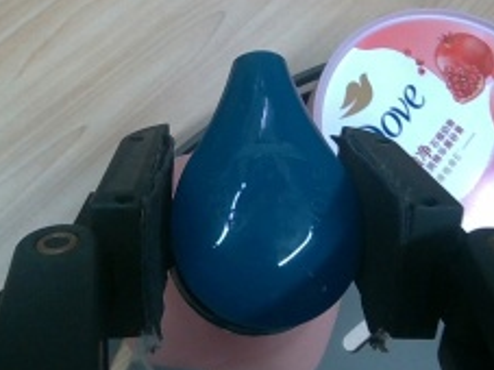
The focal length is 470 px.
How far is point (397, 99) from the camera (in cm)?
17.0
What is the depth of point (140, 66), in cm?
25.1
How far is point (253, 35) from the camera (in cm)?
25.8
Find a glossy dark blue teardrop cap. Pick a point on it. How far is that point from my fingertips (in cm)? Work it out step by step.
Where the fingertips would meet: pixel (251, 181), depth: about 11.4 cm
Glossy dark blue teardrop cap: pixel (266, 249), depth: about 8.6 cm
Ahead = object depth - fingertip depth = 8.6 - 11.4 = -2.8 cm
Right of the fingertips: about 0.0 cm
Down from the fingertips: about 1.1 cm
Straight-line distance = sqrt(ahead^2 + right^2 + down^2) = sqrt((-2.8)^2 + 0.0^2 + 1.1^2) = 3.0 cm
